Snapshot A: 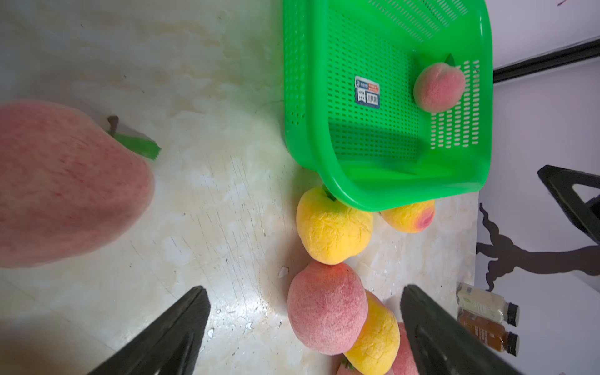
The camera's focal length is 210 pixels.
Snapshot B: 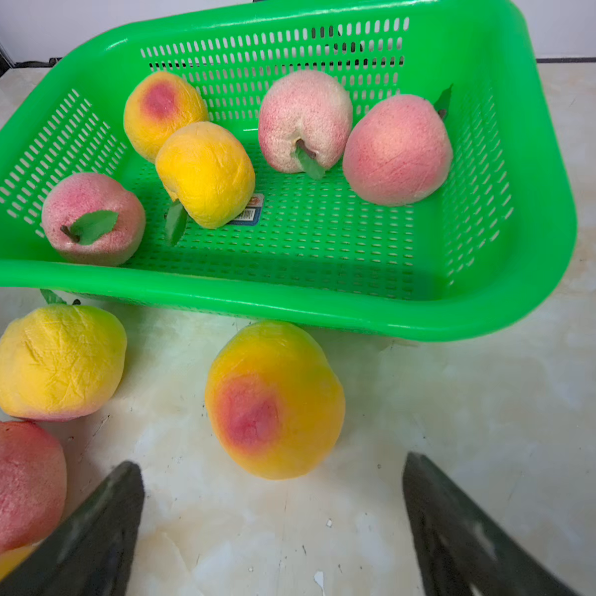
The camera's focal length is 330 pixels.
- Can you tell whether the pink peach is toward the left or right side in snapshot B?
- Right
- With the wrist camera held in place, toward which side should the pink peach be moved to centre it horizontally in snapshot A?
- Right
